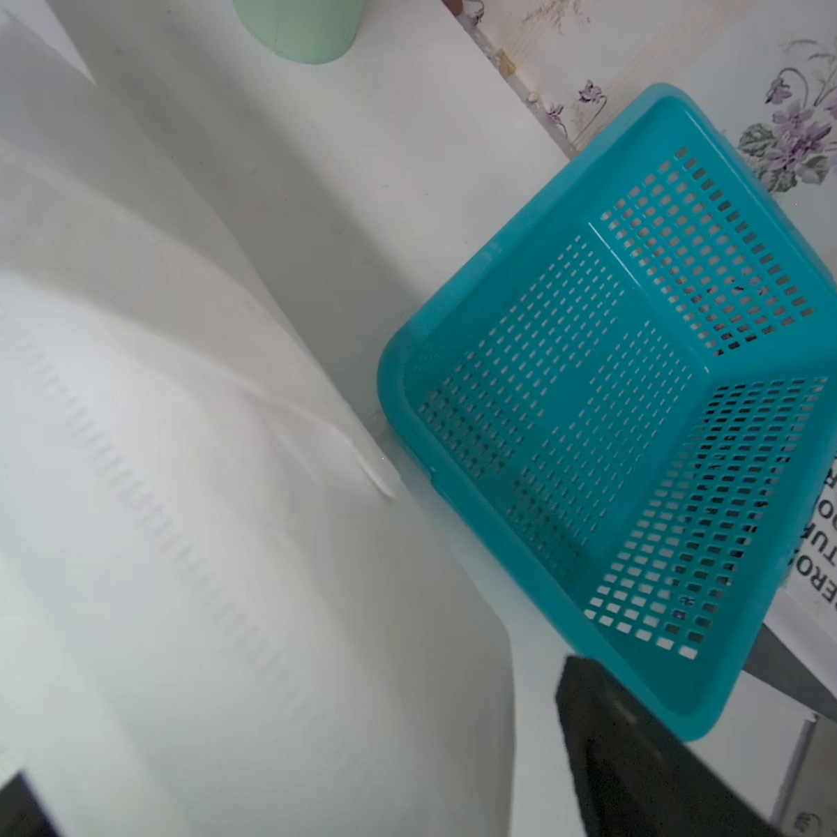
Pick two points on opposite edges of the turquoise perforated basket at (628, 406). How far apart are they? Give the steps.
True span ≈ 26.8 cm
Opposite edges: (498, 232), (797, 550)
Span in pixels = sqrt((797 - 498)^2 + (550 - 232)^2) = 436 px
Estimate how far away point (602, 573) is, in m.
0.362
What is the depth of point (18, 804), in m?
0.063
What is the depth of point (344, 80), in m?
0.390
